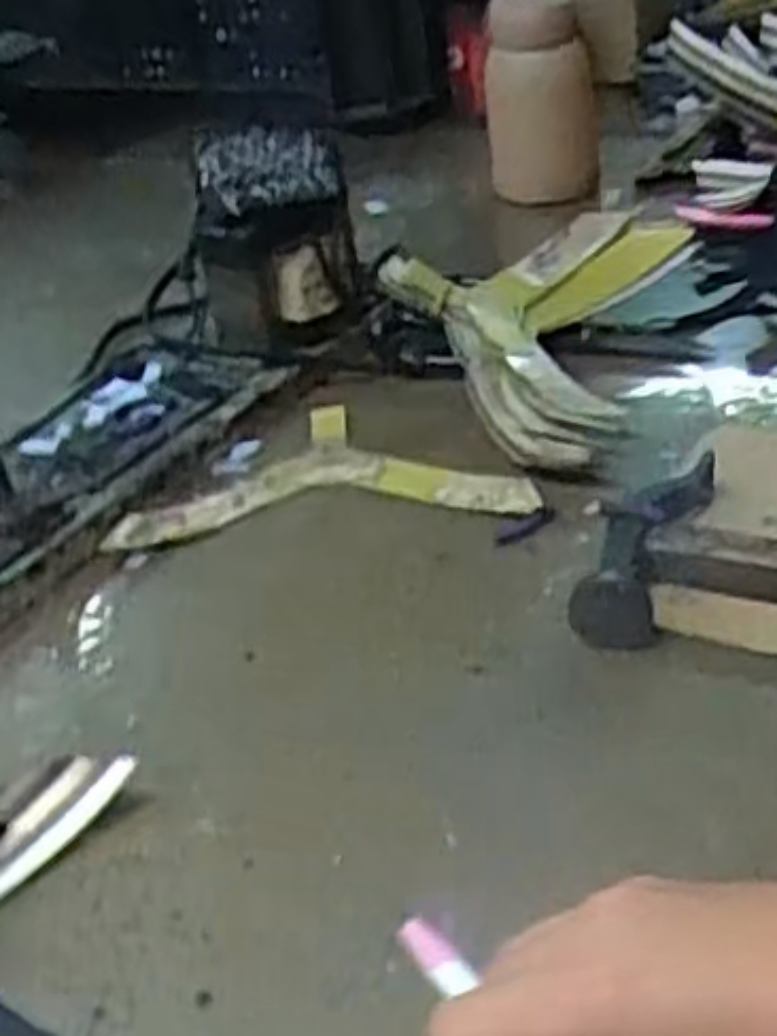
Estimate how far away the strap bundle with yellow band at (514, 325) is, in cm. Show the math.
Edges: (376, 261), (684, 261)
Real span ≈ 16.9 cm
Span in the image = 684 - 376 = 308 px
Focal length ≈ 1310 px
Distance from the camera = focal length · real span / span in the image = 1310 · 16.9 / 308 = 71.9 cm
